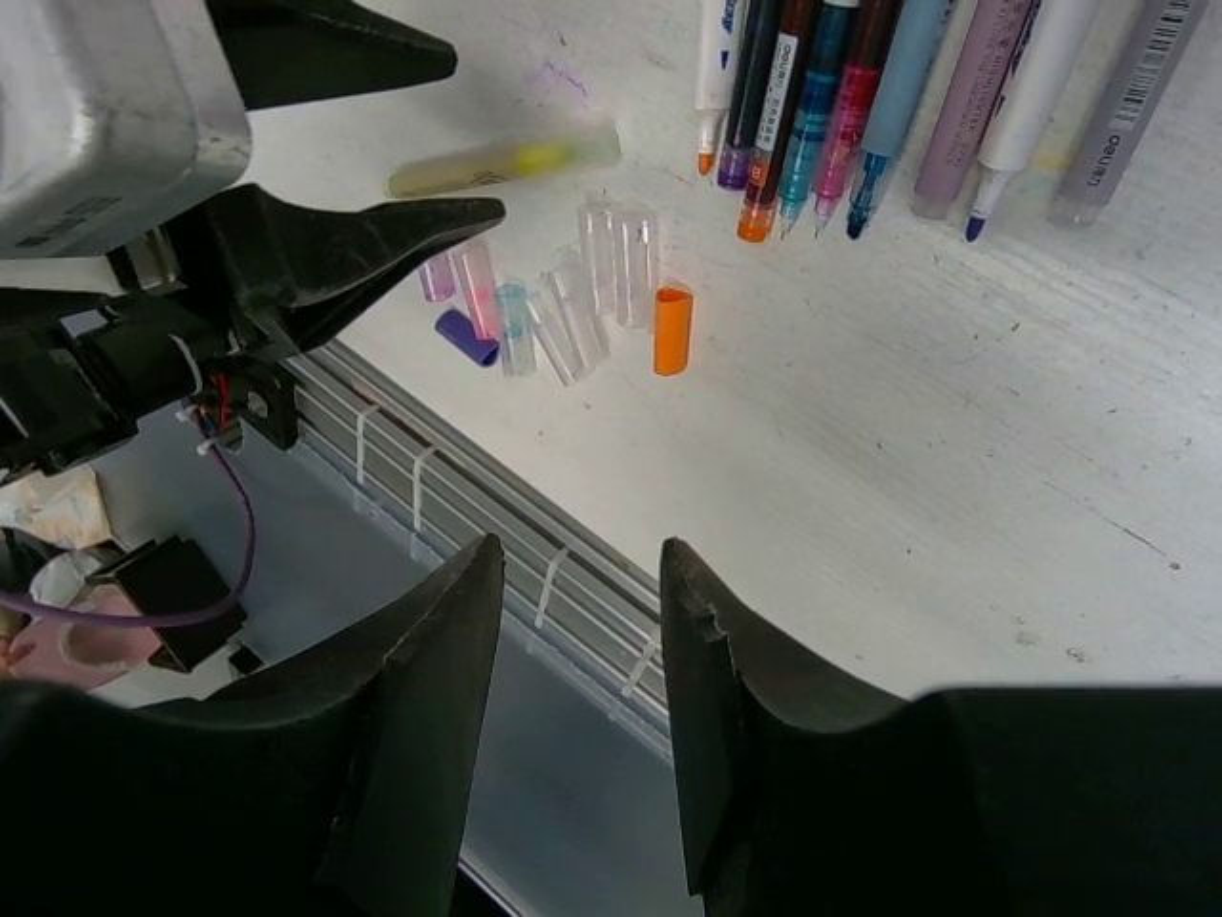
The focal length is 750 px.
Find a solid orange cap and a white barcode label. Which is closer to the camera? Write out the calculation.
Solid orange cap: pixel (676, 304), depth ≈ 26.3 cm
White barcode label: pixel (1169, 29), depth ≈ 16.0 cm
Depths: 16.0 < 26.3
Closer to the camera: white barcode label
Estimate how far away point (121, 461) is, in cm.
79.1
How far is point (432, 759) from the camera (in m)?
0.094
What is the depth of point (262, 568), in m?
0.696
